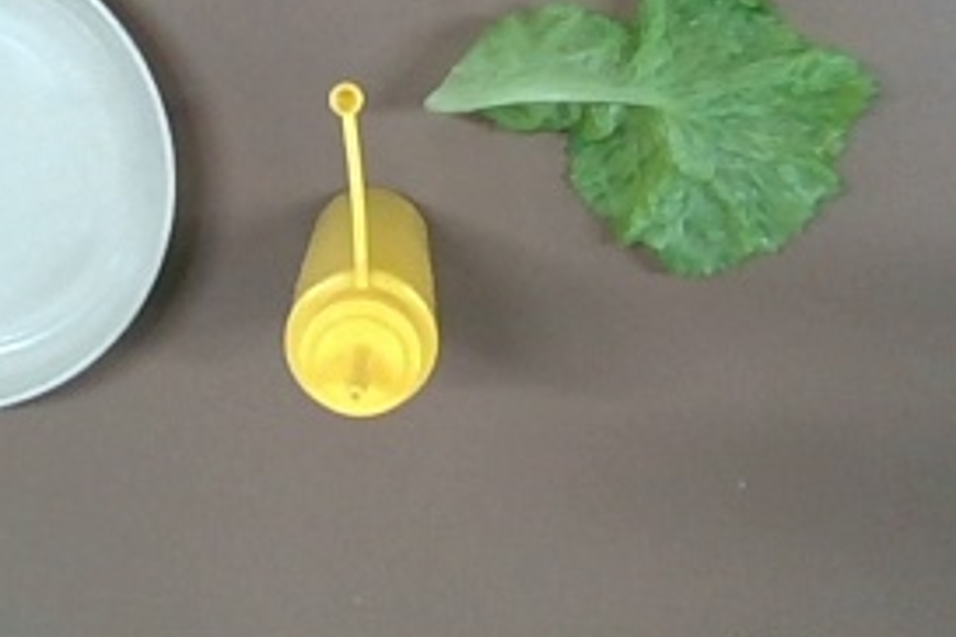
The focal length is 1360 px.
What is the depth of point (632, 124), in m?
0.543
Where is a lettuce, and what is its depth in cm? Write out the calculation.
Pixel: (705, 113)
Edges: (533, 8), (820, 208)
Size in the image = √((820 − 533)² + (208 − 8)²) = 350 px
Real size ≈ 14.2 cm
Depth = focal length × real size ÷ size in the image = 1360 × 14.2 ÷ 350 = 55.2 cm
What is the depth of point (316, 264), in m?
0.463
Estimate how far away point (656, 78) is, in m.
0.527
